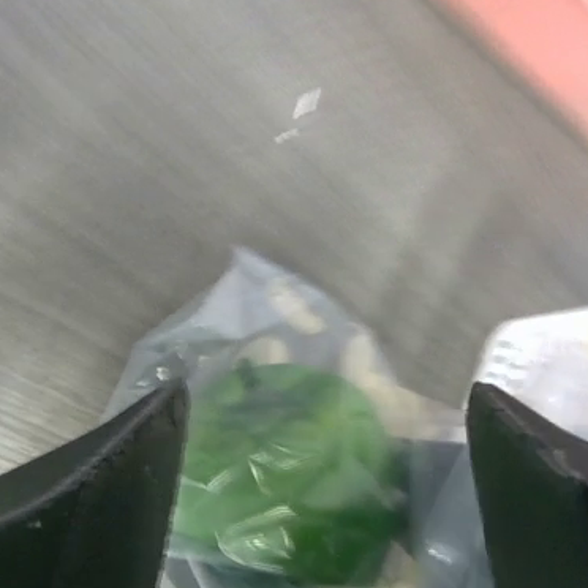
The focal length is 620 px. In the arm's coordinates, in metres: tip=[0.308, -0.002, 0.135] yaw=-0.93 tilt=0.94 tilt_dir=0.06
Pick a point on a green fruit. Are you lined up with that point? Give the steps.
Green fruit: pixel (293, 465)
Spot straight below the gripper: (148, 329)
Error right in the image ~ 0.019 m
Error up in the image ~ -0.038 m
Image right, in the arm's axes = (cos(yaw), sin(yaw)) = (cos(-0.93), sin(-0.93)) = (0.598, -0.802)
Image up, in the arm's axes = (-sin(yaw), cos(yaw)) = (0.802, 0.598)
Move = error right * image right + error up * image up = 0.019 * (0.598, -0.802) + (-0.038) * (0.802, 0.598) = (-0.019, -0.038) m
New position = tip + move = (0.308, -0.002) + (-0.019, -0.038) = (0.289, -0.040) m
Distance to move = sqrt((-0.019)**2 + (-0.038)**2) = 0.042 m
Lined up (within 0.02 m)? 0.042 >= 0.02, so no
